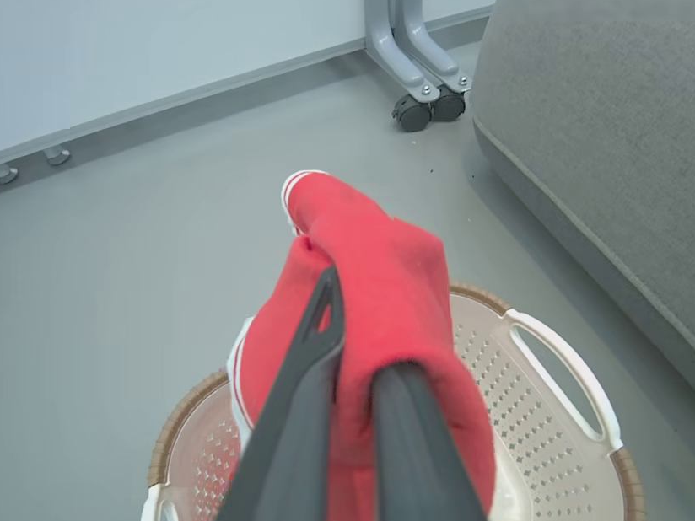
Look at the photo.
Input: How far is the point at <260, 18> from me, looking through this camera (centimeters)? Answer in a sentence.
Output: Along the camera's viewing axis, the point at <260, 18> is 63.7 centimeters out.
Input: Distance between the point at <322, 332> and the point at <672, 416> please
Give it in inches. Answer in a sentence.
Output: In the real scene, the point at <322, 332> and the point at <672, 416> are separated by 19.9 inches, point to point.
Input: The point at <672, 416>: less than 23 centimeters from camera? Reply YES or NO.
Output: NO
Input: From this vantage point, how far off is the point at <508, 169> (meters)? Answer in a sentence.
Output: Looking through the camera, the point at <508, 169> is about 0.507 meters away.
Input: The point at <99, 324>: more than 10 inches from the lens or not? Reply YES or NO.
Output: YES
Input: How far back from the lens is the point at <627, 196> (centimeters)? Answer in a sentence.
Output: The point at <627, 196> appears at a camera distance of 35.6 centimeters.
